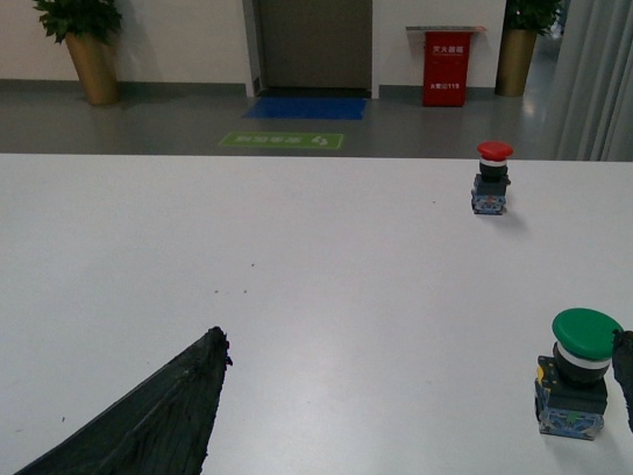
(1) For a time-of-flight sensor at the lens, would the green button at (583, 330) or the red button at (495, 151) return its echo earlier? Answer the red button at (495, 151) or the green button at (583, 330).
Solution: The green button.
(2) Suppose the gripper picks items starting from the bottom of the frame and working up. Which of the red button at (495, 151) or the green button at (583, 330) does it pick first?
Solution: The green button.
(3) Using the usual image convention with the origin at the top-left corner, which has a greater row index: the red button at (495, 151) or the green button at (583, 330)?
Solution: The green button.
(4) Turning the picture 90 degrees anticlockwise into portrait, which half would hold the red button at (495, 151), the top or bottom?
Solution: Top.
